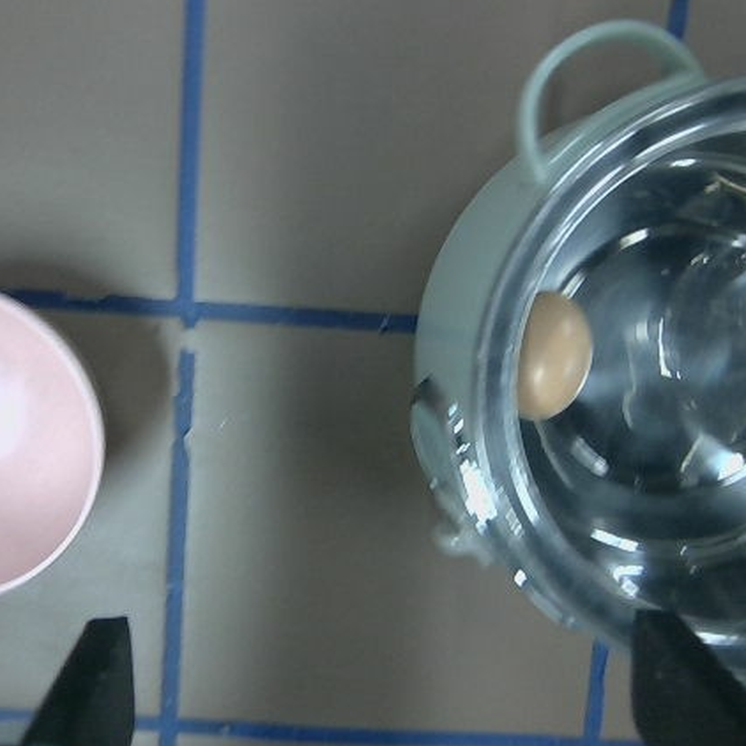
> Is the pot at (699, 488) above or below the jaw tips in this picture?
Above.
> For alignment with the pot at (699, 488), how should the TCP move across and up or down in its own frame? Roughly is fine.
Right 19 centimeters and down 4 centimeters.
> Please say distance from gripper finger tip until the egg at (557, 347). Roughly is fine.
Roughly 24 centimeters.
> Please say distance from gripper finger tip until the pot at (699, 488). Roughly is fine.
Roughly 32 centimeters.
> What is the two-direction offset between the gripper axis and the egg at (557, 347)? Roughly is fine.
Right 10 centimeters and up 3 centimeters.
